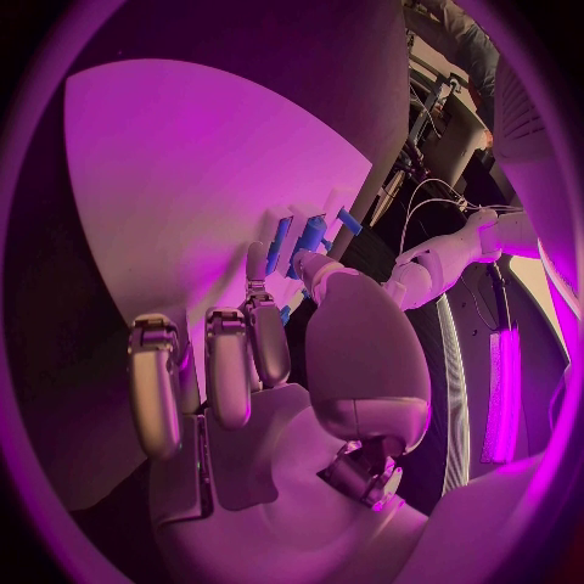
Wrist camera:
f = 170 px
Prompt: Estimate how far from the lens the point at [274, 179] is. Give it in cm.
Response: Looks like 10.8cm.

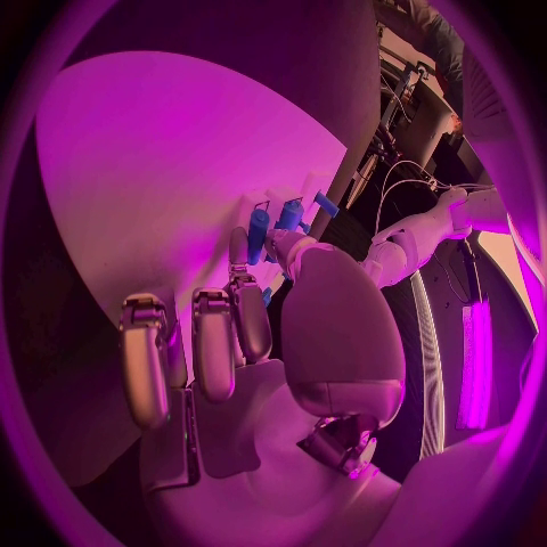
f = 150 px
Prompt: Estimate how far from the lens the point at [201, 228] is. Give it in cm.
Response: Looks like 9.8cm.

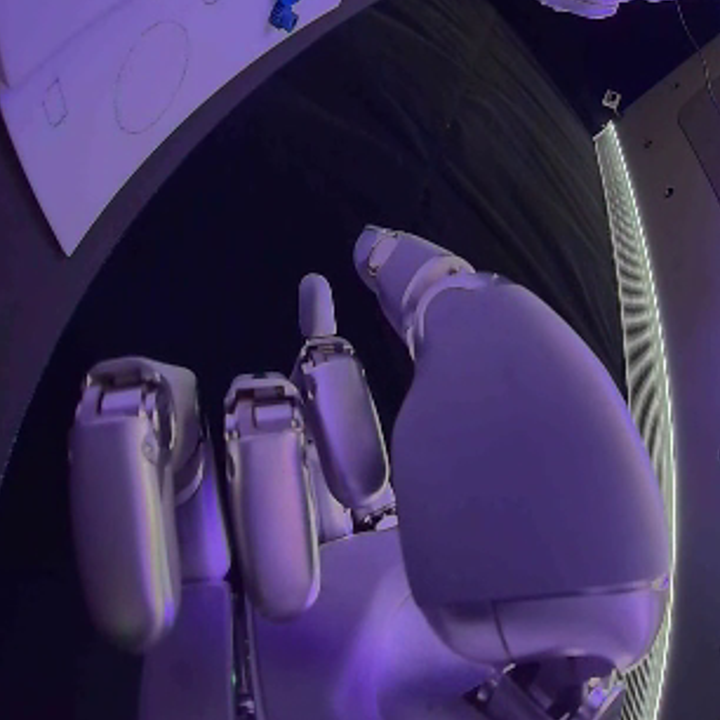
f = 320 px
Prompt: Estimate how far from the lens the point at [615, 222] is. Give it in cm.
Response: Looks like 178.2cm.

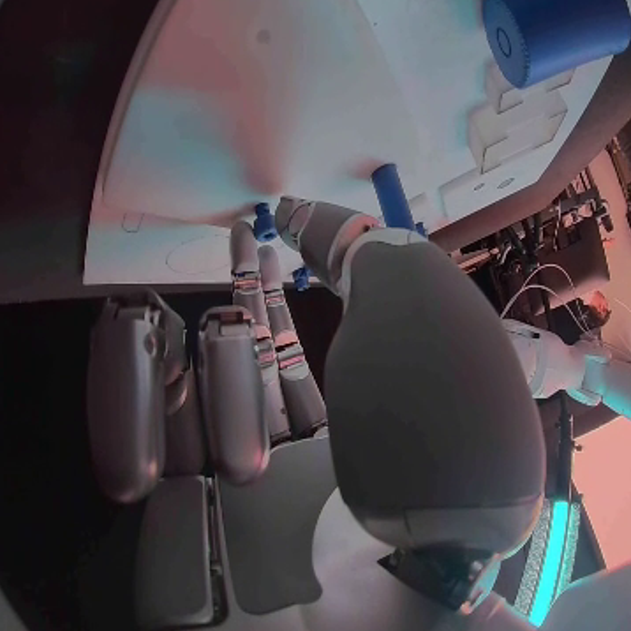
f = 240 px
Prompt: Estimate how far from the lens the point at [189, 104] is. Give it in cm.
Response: Looks like 6.6cm.

